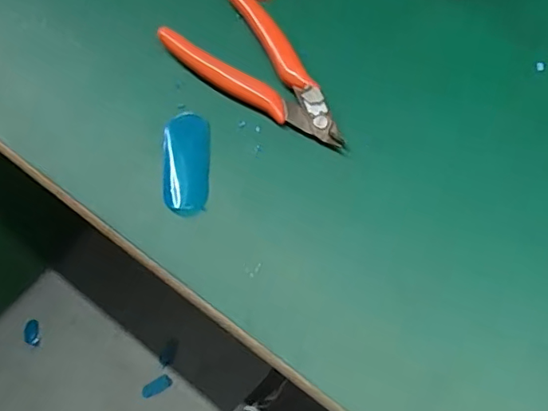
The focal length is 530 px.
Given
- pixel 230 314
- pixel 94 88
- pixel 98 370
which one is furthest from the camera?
pixel 98 370

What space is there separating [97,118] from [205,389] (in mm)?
813

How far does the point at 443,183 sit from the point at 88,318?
0.925 metres

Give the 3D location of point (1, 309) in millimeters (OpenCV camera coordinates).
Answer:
(-566, 215, 1155)

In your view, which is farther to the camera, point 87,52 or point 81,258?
point 81,258

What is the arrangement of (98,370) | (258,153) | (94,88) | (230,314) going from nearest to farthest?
(230,314) < (258,153) < (94,88) < (98,370)

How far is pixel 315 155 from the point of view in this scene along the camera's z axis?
276 millimetres

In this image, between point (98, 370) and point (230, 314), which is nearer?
point (230, 314)

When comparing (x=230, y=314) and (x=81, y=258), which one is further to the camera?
(x=81, y=258)

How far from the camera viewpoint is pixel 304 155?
10.89 inches

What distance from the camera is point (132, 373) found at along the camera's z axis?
1.030m

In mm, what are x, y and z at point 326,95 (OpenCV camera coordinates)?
(29, -60, 285)

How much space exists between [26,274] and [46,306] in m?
0.115

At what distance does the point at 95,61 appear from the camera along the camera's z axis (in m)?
0.407

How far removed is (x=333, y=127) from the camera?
10.90 inches

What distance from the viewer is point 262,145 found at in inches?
11.13

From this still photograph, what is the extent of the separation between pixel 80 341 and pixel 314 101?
3.017 ft

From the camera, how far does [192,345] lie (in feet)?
3.452

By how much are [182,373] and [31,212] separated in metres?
0.436

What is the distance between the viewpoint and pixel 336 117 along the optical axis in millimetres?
280

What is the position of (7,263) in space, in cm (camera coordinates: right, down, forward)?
(-52.9, 11.5, 110.4)

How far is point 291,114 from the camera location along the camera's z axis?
11.15 inches
